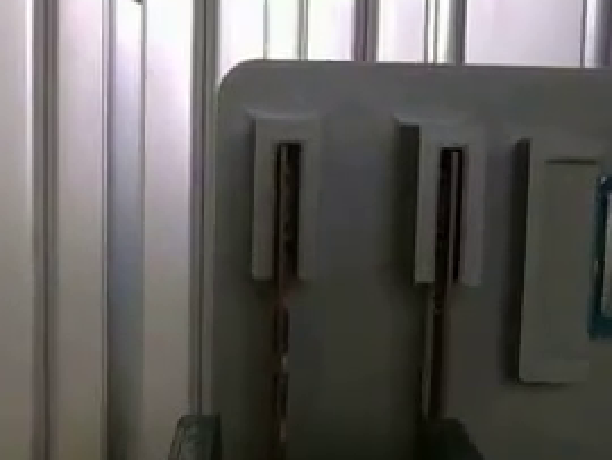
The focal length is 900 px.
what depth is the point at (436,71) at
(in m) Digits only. 0.216
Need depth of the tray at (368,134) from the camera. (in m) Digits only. 0.215
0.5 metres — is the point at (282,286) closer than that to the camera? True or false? true
